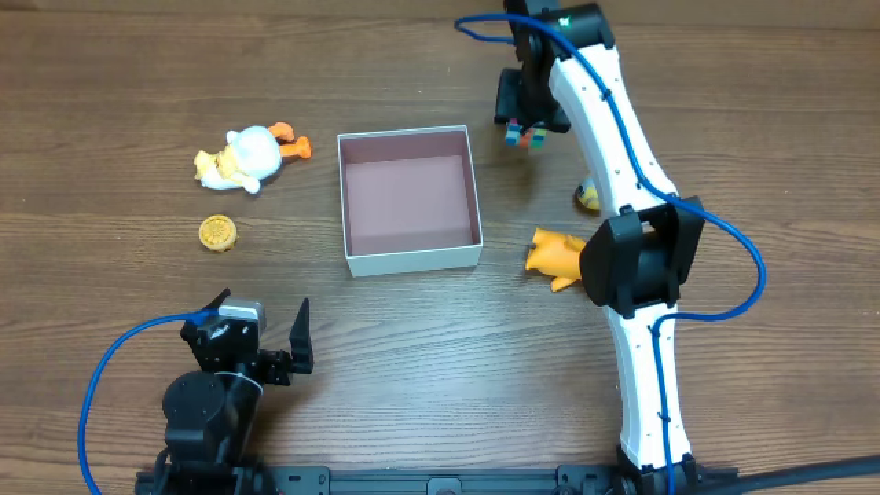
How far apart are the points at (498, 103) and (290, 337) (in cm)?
39.4
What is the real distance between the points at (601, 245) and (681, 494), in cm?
31.4
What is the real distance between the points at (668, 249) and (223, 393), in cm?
45.2
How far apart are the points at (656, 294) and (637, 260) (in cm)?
8.4
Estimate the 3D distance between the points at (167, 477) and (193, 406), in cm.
9.7
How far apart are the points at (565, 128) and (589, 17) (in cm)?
20.9
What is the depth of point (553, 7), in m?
0.71
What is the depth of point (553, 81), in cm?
65.3
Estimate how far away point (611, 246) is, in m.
0.58
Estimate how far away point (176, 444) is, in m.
0.57
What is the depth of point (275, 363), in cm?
69.4
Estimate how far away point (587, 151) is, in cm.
63.4
